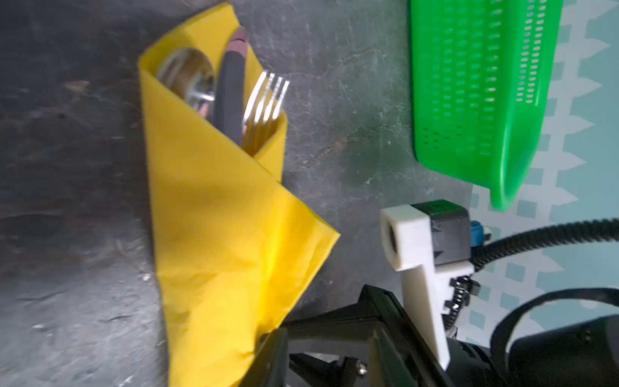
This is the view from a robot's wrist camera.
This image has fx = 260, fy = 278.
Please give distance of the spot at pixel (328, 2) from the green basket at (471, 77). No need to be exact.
132 mm.
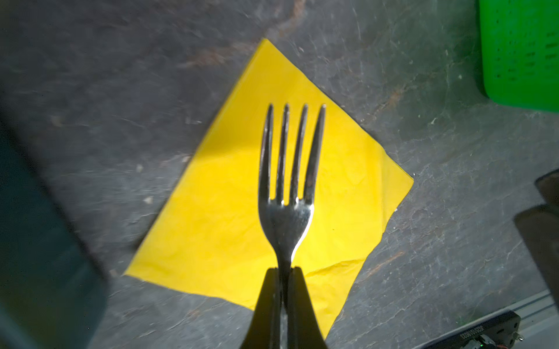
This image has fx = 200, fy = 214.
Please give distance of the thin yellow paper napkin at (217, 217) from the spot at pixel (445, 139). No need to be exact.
245 mm.
